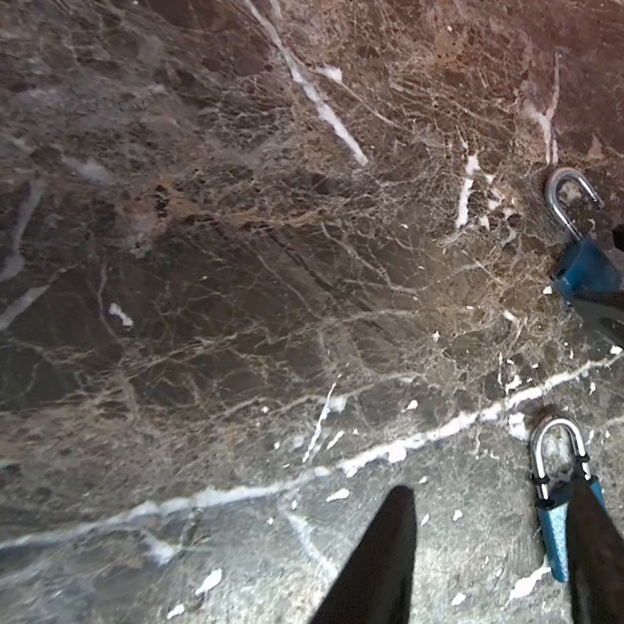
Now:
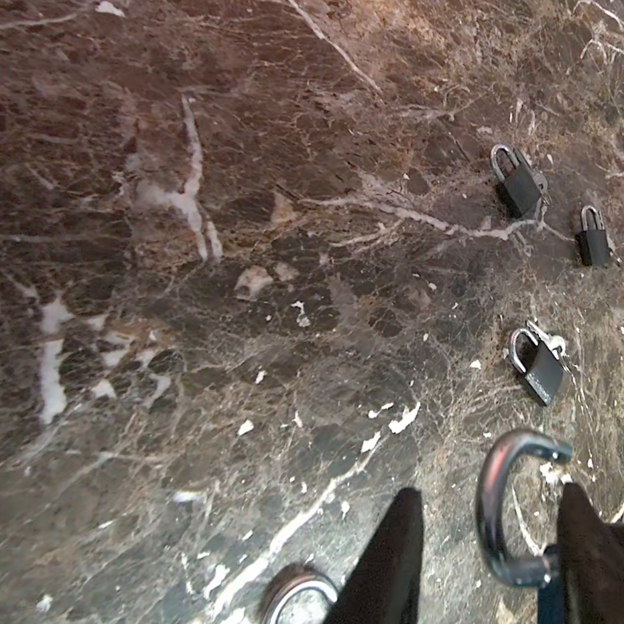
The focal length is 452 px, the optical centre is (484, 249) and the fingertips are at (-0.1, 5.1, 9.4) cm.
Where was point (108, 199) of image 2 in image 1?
[508, 103]
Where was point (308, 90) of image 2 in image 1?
out of view
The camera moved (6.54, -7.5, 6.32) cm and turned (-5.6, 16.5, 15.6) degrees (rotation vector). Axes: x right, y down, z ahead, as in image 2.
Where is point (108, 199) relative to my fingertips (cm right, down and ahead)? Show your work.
Match in image 1: (508, 103)
Lens distortion: small
Corrected for the turn = (508, 103) rotated by (5.6, -16.5, -15.6) degrees = (325, 63)
Parallax in x = 325 - 108 = 217 px
Pixels from centre = 325 - 484 = -159 px
Depth = (focal length × move right - pixels from centre × move ahead) / parallax = (452 × 6.54 - (-159) × 6.32) / 217 = (2956.08 - (-1004.88)) / 217 = 3960.96 / 217 = 18.3 cm
Right of the camera = (x - centre x) × depth / focal length = (108 - 484) × 18.3 / 452 = -15.2 cm
Down from the camera = (y - centre y) × depth / focal length = (199 - 249) × 18.3 / 452 = -2.0 cm
Offset = (right, down, depth) - fingertips = (-15.2, -2.0, 18.3) - (-0.1, 5.1, 9.4) = (-15.1, -7.1, 8.9) cm
Is that point where the fingertips would close? no
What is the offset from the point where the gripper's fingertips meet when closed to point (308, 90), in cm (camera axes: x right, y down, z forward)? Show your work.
Match in image 1: out of view, so can't triangulate
Depth by eye ≈ 24.5 cm
Right of the camera ≈ -9.5 cm
Down from the camera ≈ -8.0 cm
Offset = (right, down, depth) - fingertips = (-9.5, -8.0, 24.5) - (-0.1, 5.1, 9.4) = (-9.4, -13.1, 15.1) cm
Is that point where the fingertips would close? no
